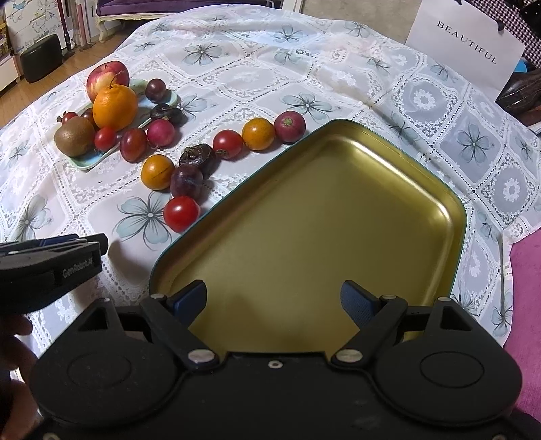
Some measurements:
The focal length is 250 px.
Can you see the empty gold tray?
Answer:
yes
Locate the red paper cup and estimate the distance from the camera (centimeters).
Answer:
no red paper cup visible
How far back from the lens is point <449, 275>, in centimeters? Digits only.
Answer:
20.2
